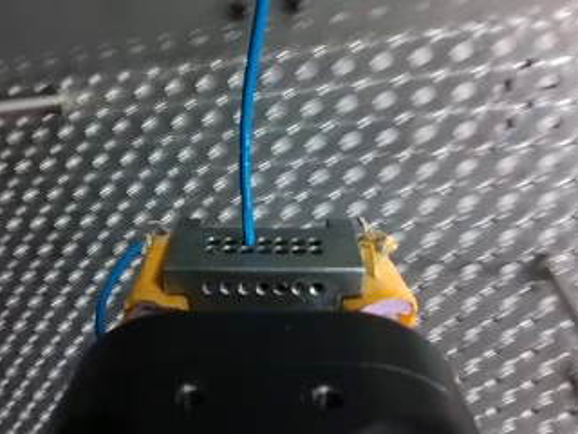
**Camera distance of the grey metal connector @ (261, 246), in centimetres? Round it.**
Approximately 12 centimetres

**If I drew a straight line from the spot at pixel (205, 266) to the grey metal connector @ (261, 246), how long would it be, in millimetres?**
Approximately 14 millimetres

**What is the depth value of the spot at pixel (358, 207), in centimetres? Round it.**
Approximately 32 centimetres

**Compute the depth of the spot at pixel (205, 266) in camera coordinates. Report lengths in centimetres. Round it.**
Approximately 12 centimetres

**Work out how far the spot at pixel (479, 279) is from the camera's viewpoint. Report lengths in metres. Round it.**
Approximately 0.31 metres

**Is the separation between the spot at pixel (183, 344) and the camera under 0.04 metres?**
No

